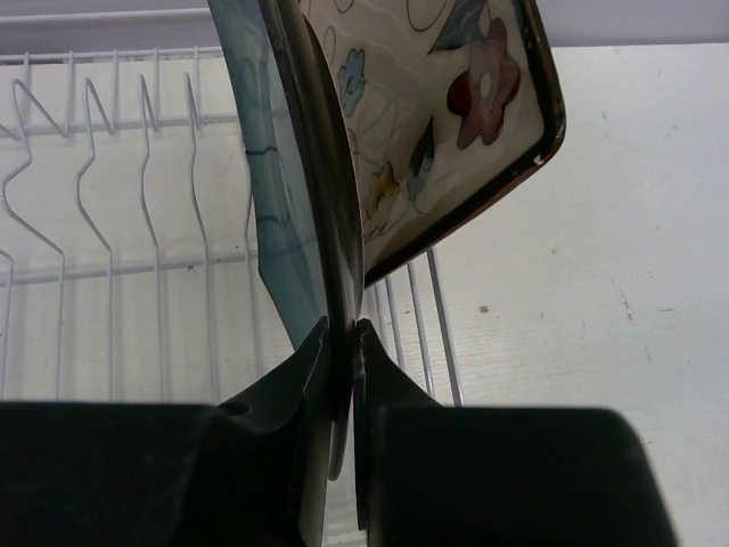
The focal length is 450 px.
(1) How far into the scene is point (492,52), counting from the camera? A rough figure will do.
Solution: 13 centimeters
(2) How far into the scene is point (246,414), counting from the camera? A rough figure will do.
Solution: 7 centimeters
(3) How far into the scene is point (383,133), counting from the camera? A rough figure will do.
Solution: 21 centimeters
